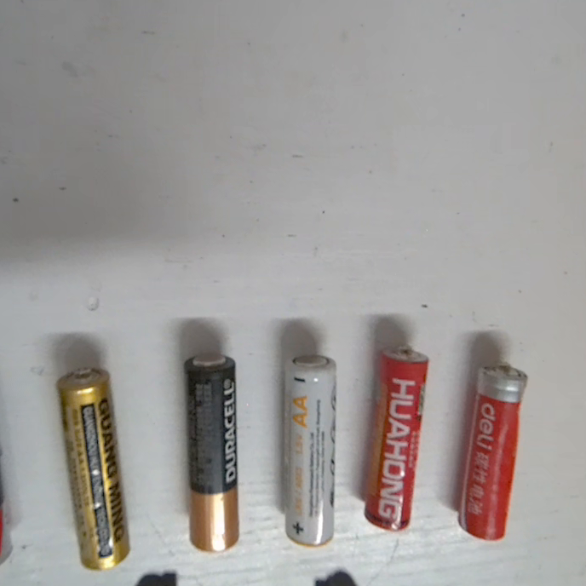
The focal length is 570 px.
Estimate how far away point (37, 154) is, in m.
0.143
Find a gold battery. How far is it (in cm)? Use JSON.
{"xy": [83, 386], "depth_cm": 14.2}
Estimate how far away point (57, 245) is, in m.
0.147
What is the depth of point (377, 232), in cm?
16.3
